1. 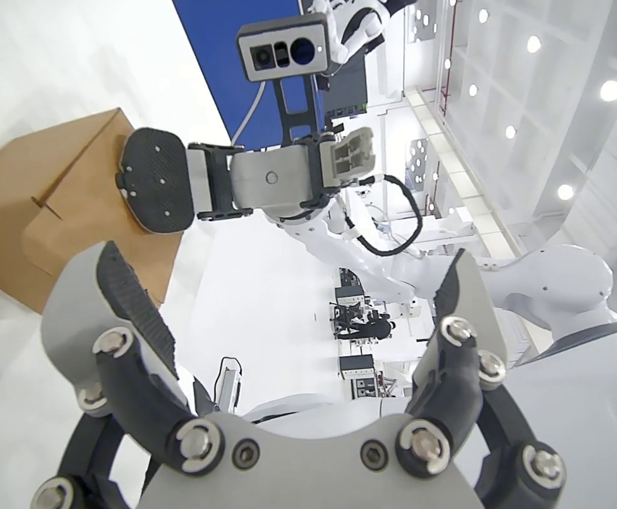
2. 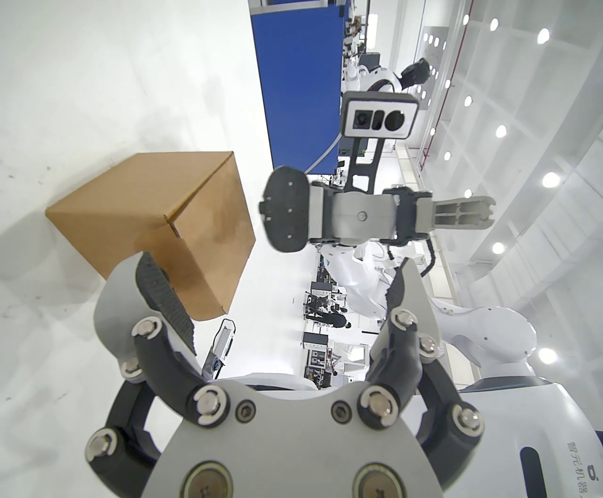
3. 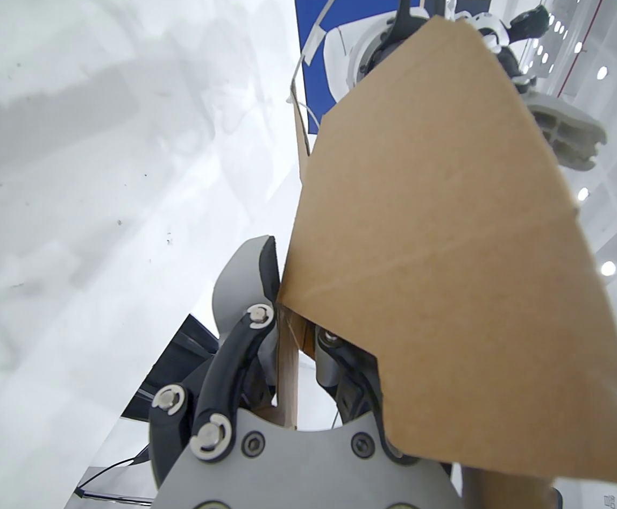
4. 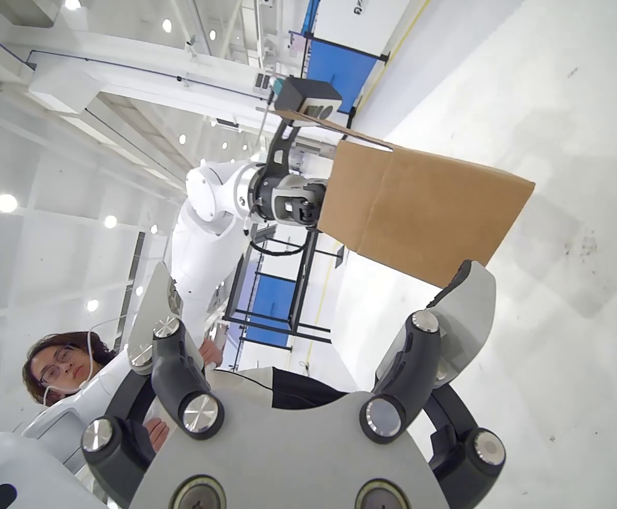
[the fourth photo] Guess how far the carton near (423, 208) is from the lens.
~0.160 metres
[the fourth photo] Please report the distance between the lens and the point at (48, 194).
~3.069 metres
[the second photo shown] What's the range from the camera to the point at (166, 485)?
~0.044 metres
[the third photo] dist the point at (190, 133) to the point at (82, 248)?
~0.147 metres
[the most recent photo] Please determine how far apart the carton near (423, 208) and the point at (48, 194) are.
~4.724 metres
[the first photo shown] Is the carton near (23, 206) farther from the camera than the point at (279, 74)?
nope
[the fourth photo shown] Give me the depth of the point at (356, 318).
~0.603 metres
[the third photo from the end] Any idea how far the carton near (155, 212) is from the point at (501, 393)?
~0.543 metres
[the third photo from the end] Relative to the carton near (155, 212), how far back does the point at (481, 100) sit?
~4.898 metres
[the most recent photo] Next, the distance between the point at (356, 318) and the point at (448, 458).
~0.549 metres
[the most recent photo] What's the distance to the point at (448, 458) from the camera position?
~0.068 metres
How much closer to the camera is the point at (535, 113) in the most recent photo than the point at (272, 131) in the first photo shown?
0.886 metres
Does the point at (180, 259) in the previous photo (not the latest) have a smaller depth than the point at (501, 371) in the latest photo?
nope
